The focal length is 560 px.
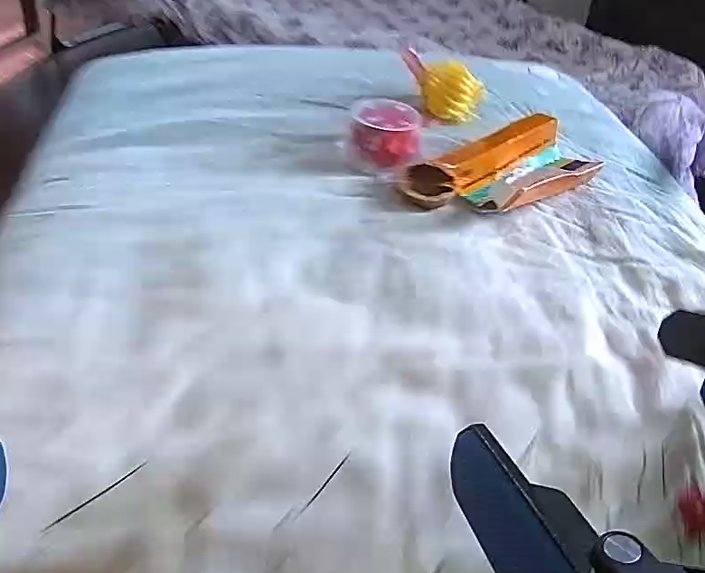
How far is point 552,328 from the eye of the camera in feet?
0.861

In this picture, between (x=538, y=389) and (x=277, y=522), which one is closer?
(x=277, y=522)

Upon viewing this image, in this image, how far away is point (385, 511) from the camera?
0.606ft

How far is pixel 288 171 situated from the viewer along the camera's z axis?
32.5cm

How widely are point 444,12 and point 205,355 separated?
123.3 cm

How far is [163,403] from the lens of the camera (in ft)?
0.664

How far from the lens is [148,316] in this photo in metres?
0.233

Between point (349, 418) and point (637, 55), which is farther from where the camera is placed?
point (637, 55)

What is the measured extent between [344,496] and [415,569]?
0.120 feet

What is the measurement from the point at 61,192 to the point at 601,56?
111.6cm

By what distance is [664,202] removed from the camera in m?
0.363

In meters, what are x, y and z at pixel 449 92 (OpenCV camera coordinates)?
(0.074, -0.136, 0.380)

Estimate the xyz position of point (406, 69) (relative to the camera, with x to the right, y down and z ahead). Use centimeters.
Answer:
(5.2, -18.2, 44.8)

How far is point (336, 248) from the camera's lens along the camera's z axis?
28.2cm

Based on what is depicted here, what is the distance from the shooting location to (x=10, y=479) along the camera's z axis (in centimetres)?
16.6

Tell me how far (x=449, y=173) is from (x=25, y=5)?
6.856 ft

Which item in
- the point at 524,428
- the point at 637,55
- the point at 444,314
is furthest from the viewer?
the point at 637,55

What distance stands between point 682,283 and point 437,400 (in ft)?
0.642

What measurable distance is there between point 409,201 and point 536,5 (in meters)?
1.467

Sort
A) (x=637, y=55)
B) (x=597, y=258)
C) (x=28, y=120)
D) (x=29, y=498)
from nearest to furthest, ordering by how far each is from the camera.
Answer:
(x=29, y=498)
(x=597, y=258)
(x=637, y=55)
(x=28, y=120)

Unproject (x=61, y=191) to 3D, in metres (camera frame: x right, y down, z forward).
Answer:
(-0.168, -0.056, 0.290)

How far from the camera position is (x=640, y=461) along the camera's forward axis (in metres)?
0.214
